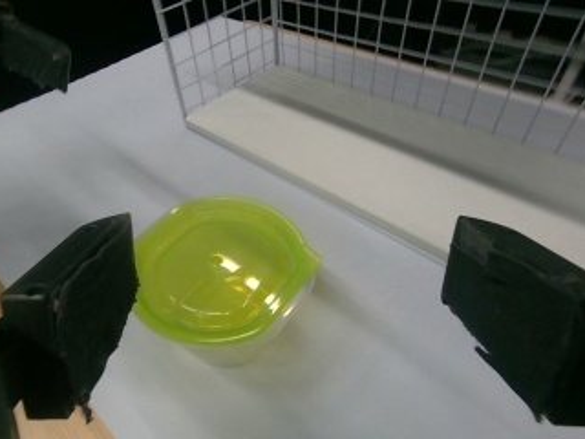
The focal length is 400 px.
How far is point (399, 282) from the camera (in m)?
0.278
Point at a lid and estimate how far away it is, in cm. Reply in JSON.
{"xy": [227, 260], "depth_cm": 24.0}
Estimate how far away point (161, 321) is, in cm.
20.6
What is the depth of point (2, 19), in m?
0.203
